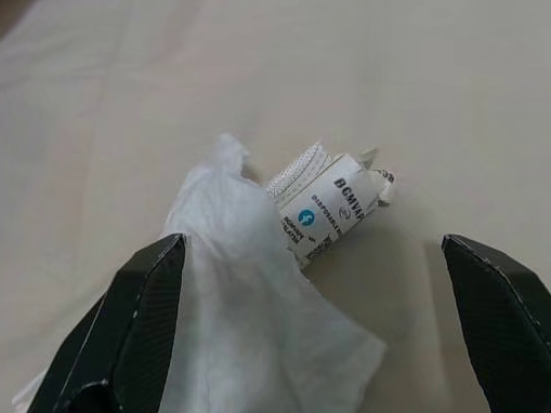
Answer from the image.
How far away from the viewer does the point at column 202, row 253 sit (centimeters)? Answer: 11.3 cm
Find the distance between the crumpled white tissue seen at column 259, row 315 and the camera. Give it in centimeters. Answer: 10.6 cm
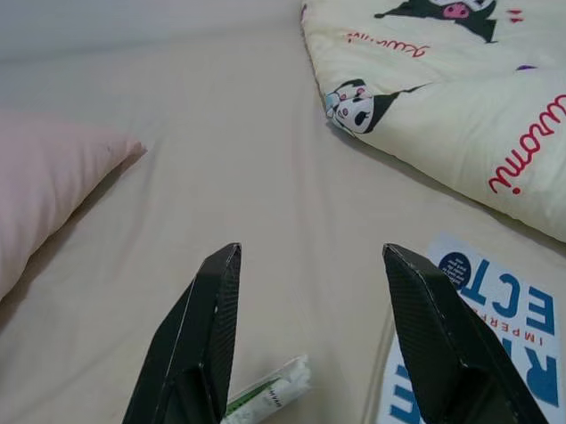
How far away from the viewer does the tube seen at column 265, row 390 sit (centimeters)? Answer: 33.5 cm
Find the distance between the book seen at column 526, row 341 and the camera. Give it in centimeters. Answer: 33.3 cm
